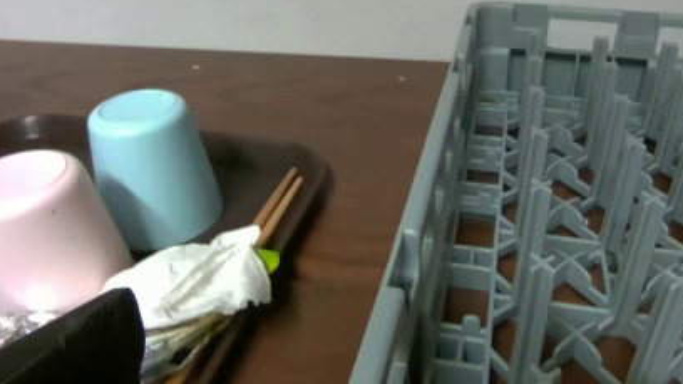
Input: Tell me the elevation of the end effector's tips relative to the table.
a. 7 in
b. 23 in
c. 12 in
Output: a
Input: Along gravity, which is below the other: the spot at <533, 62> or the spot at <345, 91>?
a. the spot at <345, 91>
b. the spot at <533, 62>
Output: a
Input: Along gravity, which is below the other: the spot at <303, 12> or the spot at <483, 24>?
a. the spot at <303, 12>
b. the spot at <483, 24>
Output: a
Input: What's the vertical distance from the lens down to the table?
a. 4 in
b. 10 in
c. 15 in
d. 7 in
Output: b
